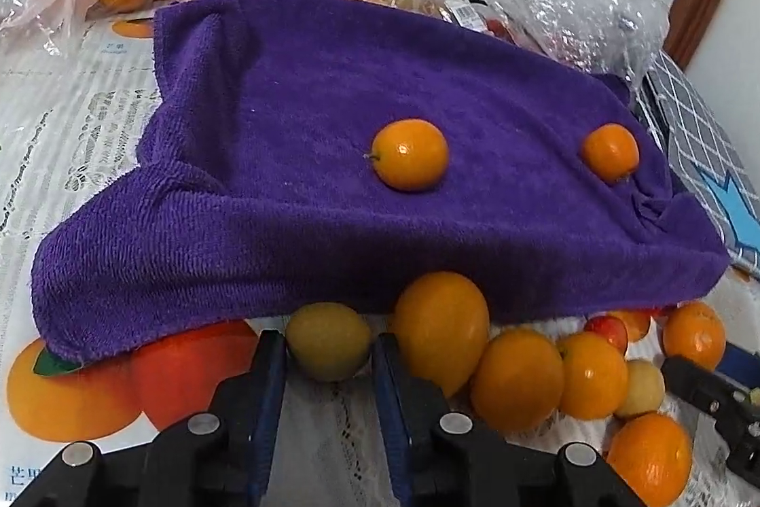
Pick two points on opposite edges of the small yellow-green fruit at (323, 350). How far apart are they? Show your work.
Actual size ≈ 2.3 cm
Edges: (312, 378), (342, 304)
Apparent size = √((342 - 312)² + (378 - 304)²) = 80 px
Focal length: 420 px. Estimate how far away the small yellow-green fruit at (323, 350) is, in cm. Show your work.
Depth = focal length · actual size / apparent size = 420 · 2.3 / 80 = 12.1 cm
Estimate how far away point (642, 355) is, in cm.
16.2
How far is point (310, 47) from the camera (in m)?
0.250
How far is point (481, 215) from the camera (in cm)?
18.6
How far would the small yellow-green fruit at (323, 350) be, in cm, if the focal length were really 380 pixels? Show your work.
Depth = focal length · actual size / apparent size = 380 · 2.3 / 80 = 10.9 cm
